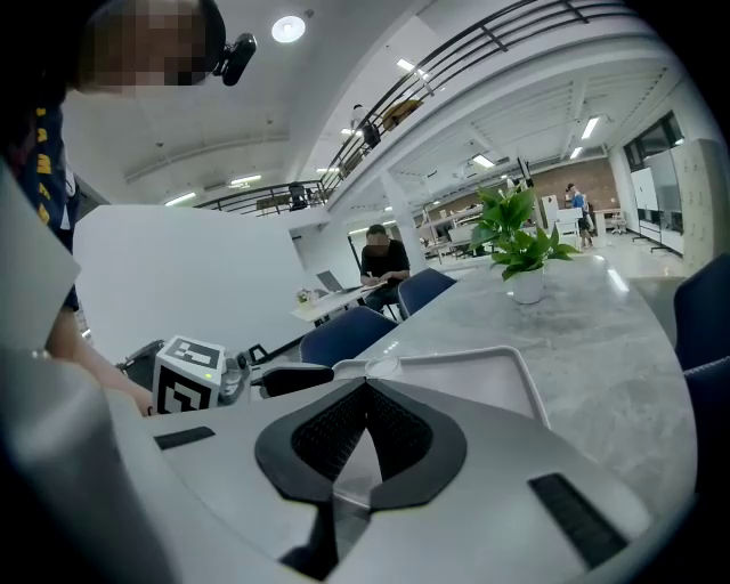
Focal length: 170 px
camera depth of the dish near (x=519, y=368)	0.2 m
the point at (x=340, y=178) vs the point at (x=348, y=238) nearer	The point at (x=340, y=178)
depth reading for the point at (x=431, y=288)	0.8 m
the point at (x=427, y=226) z-depth	2.8 m
farther from viewpoint the point at (x=435, y=422) vs the point at (x=386, y=394)	The point at (x=386, y=394)
viewer distance to the point at (x=437, y=184)	2.2 m
